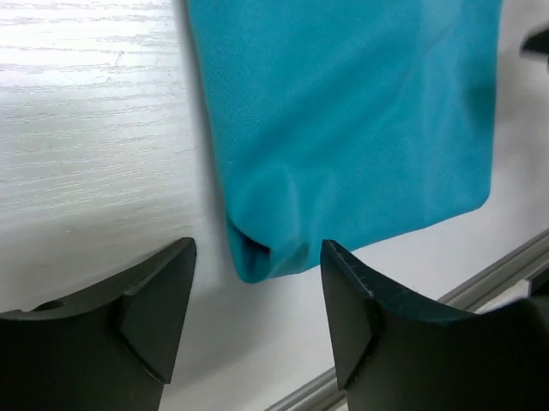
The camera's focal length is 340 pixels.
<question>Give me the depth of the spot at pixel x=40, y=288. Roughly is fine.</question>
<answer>The spot at pixel x=40, y=288 has a depth from the camera of 12 cm.</answer>
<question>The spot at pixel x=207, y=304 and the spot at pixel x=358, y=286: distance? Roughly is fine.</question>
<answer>The Euclidean distance from the spot at pixel x=207, y=304 to the spot at pixel x=358, y=286 measures 9 cm.</answer>
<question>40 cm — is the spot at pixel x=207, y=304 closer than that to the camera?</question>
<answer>yes</answer>
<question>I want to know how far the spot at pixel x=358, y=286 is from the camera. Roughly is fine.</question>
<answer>From where the picture was taken, the spot at pixel x=358, y=286 is about 9 cm away.</answer>
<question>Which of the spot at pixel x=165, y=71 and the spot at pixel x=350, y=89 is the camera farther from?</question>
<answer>Between the spot at pixel x=165, y=71 and the spot at pixel x=350, y=89, the greater distance from the camera belongs to the spot at pixel x=350, y=89.</answer>
